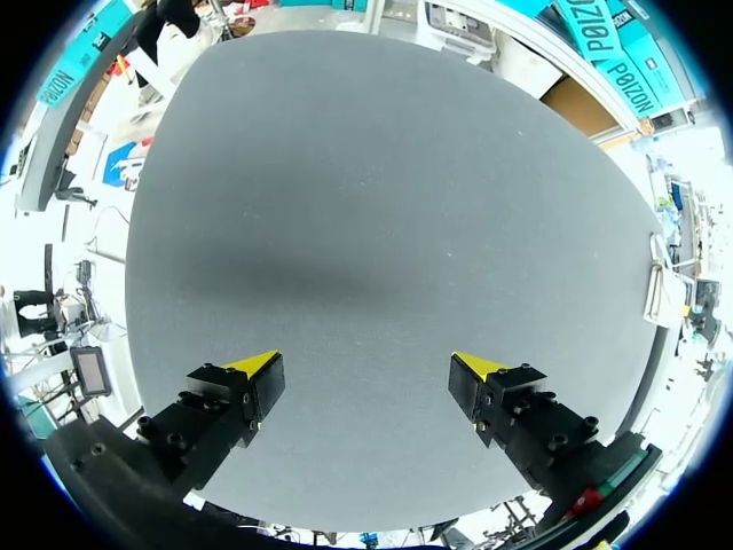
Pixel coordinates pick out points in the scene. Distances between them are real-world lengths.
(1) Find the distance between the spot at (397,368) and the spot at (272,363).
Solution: Close to 5.5 inches.
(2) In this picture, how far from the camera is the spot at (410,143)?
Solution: Approximately 7.8 inches.
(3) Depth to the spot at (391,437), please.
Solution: Around 8.4 inches.
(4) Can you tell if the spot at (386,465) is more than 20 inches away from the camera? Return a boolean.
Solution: False
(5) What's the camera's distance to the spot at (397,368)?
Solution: 8.2 inches from the camera.
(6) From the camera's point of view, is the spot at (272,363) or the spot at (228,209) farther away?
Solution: The spot at (228,209) is farther.
